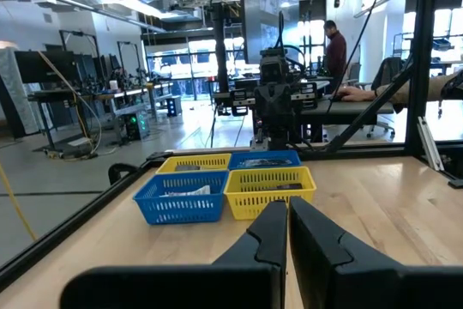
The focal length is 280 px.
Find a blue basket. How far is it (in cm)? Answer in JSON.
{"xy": [196, 209], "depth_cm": 47.1}
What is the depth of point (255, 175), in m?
0.552
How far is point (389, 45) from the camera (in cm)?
407.3
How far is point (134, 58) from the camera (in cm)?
457.6
